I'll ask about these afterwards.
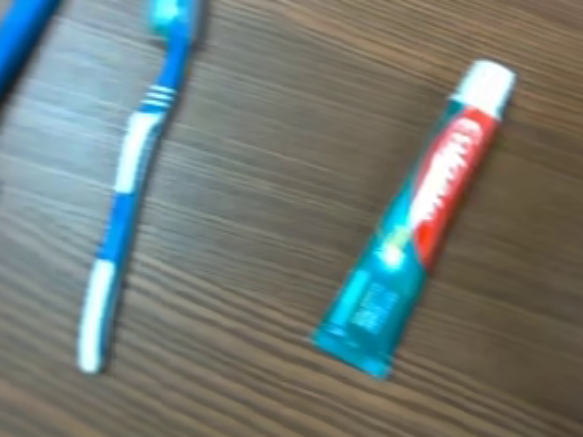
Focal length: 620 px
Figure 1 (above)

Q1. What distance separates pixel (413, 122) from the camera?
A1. Roughly 11.2 in

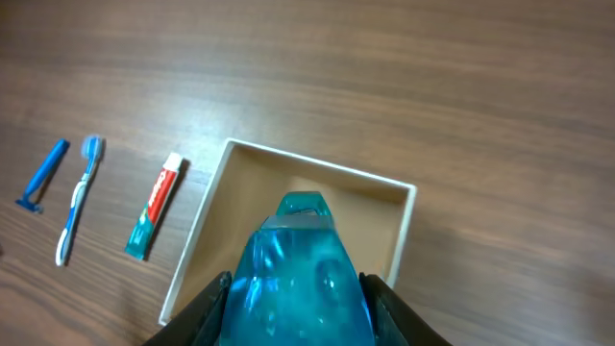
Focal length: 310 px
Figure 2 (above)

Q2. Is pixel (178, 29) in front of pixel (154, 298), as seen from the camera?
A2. No

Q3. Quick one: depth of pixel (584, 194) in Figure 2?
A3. Roughly 13.1 in

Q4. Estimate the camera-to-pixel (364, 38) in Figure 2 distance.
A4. Roughly 16.8 in

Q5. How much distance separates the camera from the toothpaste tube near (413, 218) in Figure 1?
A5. Roughly 10.3 in

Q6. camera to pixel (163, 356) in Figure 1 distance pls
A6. Roughly 10.7 in

